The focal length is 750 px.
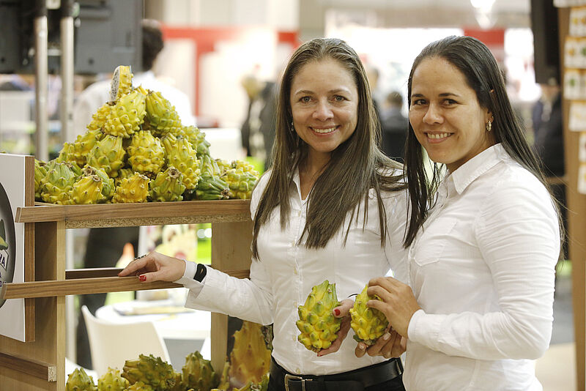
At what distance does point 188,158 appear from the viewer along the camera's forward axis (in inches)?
84.6

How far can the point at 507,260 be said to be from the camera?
4.97ft

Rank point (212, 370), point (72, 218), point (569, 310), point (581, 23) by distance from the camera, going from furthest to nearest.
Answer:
1. point (569, 310)
2. point (581, 23)
3. point (212, 370)
4. point (72, 218)

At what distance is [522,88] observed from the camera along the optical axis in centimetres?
1293

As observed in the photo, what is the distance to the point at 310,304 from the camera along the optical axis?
1822 millimetres

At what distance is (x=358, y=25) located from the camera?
13.2 metres

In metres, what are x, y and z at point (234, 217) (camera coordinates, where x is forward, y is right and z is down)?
(2.26, -0.18, 0.07)

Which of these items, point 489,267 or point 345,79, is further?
point 345,79

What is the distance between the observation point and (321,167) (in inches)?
85.7

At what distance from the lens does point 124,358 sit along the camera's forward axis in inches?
120

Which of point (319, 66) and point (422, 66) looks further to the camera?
point (319, 66)

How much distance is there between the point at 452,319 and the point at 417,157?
0.47 metres

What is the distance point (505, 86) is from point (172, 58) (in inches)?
451

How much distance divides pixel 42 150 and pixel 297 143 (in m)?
1.91

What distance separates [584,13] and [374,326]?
312cm

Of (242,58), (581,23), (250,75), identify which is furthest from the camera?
(242,58)

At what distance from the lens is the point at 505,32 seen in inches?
512

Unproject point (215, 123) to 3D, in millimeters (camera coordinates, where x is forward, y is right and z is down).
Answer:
(11484, -1185, -1107)

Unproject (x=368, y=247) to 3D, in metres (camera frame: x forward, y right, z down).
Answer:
(2.02, 0.20, 0.14)

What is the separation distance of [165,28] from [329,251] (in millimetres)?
11265

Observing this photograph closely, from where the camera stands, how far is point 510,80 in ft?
41.8

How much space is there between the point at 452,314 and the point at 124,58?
10.2 feet

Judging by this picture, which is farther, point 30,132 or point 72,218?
point 30,132
